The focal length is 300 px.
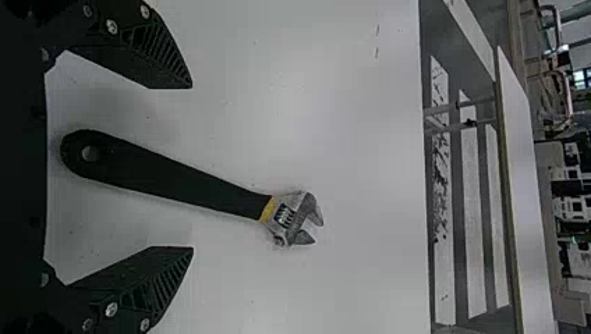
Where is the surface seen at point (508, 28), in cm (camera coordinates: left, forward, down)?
(-415.8, 600.1, -275.2)

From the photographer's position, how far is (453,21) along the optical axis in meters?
3.372

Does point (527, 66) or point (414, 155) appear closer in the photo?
point (414, 155)

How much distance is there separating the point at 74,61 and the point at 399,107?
38.2 centimetres

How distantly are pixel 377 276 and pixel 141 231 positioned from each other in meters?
0.264

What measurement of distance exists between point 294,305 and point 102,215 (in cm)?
16.7

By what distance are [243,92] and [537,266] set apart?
1.304 meters

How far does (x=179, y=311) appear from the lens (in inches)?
7.48

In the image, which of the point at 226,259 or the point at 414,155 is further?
the point at 414,155

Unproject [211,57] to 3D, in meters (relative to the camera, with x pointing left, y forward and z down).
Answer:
(0.068, 0.230, -0.083)

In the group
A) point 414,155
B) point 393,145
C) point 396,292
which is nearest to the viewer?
point 396,292

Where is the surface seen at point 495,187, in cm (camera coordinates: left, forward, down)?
(-240.9, 370.8, 26.6)

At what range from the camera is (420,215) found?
440 mm

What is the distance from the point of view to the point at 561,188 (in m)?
7.221

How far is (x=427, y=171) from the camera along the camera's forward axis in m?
2.357

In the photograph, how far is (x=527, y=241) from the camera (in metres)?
1.020

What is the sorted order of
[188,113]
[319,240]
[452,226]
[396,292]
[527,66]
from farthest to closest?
[527,66] > [452,226] > [396,292] > [319,240] > [188,113]

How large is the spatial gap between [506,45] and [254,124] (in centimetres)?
716.3

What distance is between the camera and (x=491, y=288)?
3.156 m

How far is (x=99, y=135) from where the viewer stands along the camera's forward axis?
0.534 feet

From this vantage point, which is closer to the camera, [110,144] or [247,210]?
[110,144]

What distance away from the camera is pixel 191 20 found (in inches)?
8.73

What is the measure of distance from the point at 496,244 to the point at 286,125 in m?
4.062
